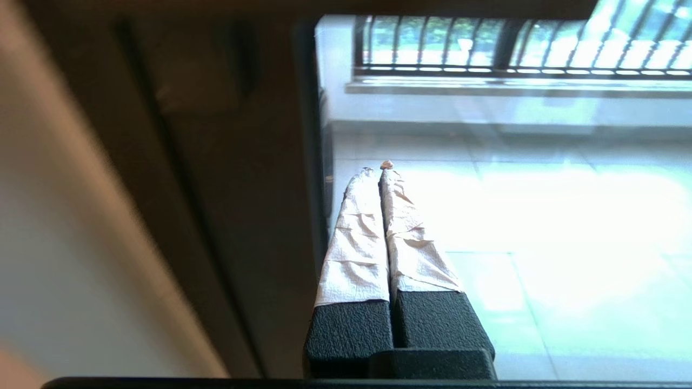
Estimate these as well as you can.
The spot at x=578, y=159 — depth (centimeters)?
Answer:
Maybe 179.2 centimeters.
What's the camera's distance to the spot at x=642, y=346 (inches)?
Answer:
44.1 inches, roughly.
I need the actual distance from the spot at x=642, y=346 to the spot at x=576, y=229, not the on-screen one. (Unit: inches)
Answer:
Somewhere around 19.7 inches.
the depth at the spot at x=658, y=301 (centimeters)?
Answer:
123.6 centimeters or so.
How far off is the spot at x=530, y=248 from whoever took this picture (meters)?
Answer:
I'd say 1.416 meters.
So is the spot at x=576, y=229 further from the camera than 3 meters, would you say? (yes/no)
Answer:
No.
